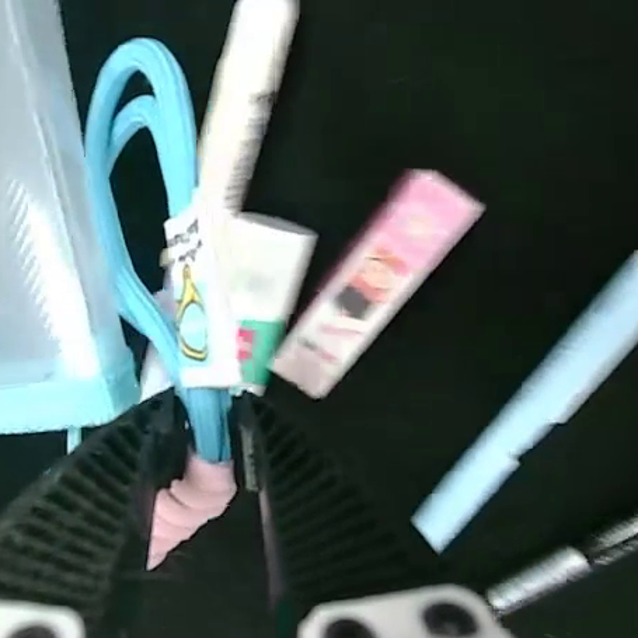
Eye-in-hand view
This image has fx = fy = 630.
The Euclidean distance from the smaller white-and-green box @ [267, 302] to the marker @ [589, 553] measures 126 millimetres.
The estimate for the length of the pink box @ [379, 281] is 62 millimetres.
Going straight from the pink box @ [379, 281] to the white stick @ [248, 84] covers 56 millimetres.
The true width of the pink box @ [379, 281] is 18 millimetres.
